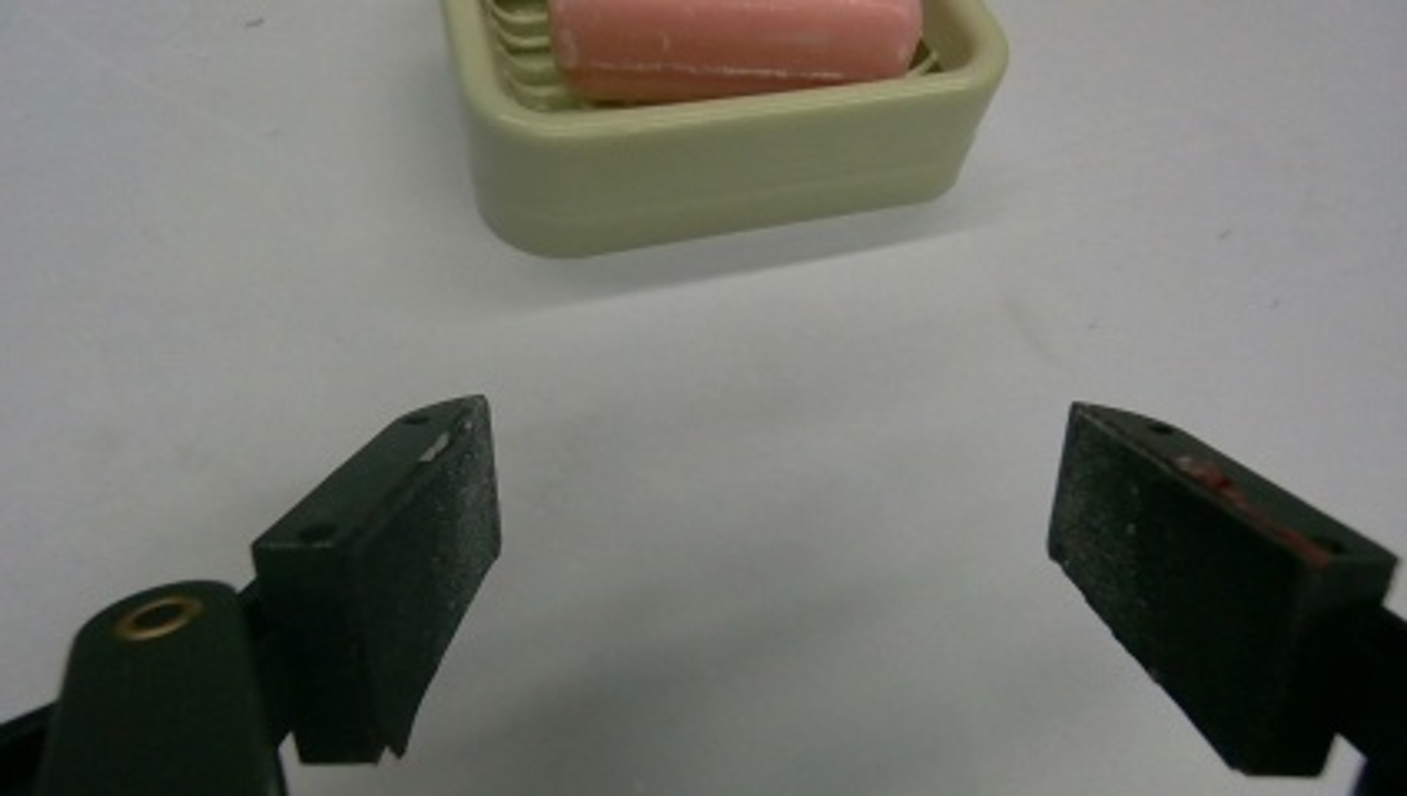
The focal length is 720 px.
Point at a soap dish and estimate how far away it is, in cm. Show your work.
Position in the image: (602, 177)
Edge pixels: (469, 127), (977, 127)
Size in pixels = 977 - 469 = 508 px
Actual size ≈ 11.2 cm
Distance from the camera = focal length × actual size / size in pixels = 720 × 11.2 / 508 = 15.9 cm
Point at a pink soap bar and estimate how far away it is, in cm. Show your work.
Position in the image: (642, 51)
Edge pixels: (555, 51), (914, 51)
Size in pixels = 914 - 555 = 359 px
Actual size ≈ 7.4 cm
Distance from the camera = focal length × actual size / size in pixels = 720 × 7.4 / 359 = 14.8 cm
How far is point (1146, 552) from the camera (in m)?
0.078
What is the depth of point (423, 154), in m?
0.171
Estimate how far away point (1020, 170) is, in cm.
19.1
